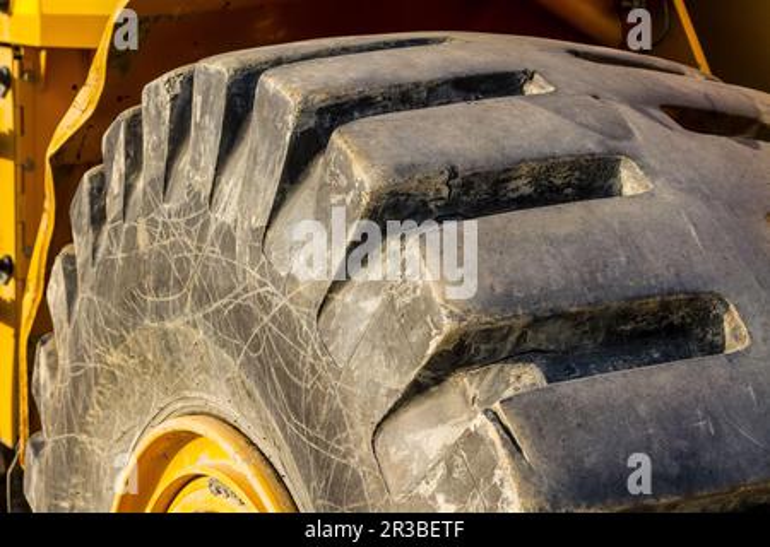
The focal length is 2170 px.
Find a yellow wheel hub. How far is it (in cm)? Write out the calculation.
Pixel: (199, 472)
Edge pixels: (125, 469), (279, 479)
Apparent size = sqrt((279 - 125)^2 + (479 - 469)^2) = 154 px
Physical size: about 30.0 cm
Depth = focal length * physical size / apparent size = 2170 * 30.0 / 154 = 422.7 cm
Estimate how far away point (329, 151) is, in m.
3.72
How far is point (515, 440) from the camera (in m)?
3.32
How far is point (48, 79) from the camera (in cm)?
508.7
